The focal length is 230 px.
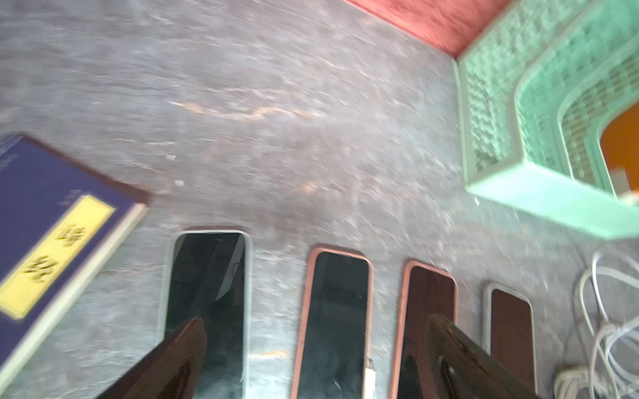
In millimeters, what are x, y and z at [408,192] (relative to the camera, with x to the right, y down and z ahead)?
(126, -9, 336)

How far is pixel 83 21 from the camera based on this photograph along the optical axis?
26.3 cm

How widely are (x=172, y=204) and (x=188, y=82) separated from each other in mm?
147

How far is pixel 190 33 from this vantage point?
302mm

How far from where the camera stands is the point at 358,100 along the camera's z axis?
35.9 cm

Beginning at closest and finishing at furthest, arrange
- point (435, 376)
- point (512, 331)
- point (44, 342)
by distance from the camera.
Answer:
point (435, 376) < point (44, 342) < point (512, 331)

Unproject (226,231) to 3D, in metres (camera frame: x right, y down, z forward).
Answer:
(-0.095, 0.030, 0.236)

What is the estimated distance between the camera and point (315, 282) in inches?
10.01

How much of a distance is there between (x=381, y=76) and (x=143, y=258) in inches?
15.91

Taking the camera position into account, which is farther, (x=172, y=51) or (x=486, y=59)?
(x=486, y=59)

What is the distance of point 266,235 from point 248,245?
0.075 feet

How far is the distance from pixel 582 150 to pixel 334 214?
1.355 feet

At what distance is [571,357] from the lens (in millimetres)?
340

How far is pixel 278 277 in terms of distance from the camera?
249mm

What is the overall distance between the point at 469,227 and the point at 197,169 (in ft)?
1.246

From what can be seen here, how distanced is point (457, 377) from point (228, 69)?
1.169 ft

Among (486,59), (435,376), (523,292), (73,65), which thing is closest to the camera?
(435,376)

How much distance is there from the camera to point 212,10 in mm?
324

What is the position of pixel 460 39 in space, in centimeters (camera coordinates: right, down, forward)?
(28.5, -30.3, 47.0)

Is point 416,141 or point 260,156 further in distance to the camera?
point 416,141

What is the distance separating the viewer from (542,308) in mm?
350

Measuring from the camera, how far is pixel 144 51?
0.903 ft

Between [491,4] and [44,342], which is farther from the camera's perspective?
[491,4]
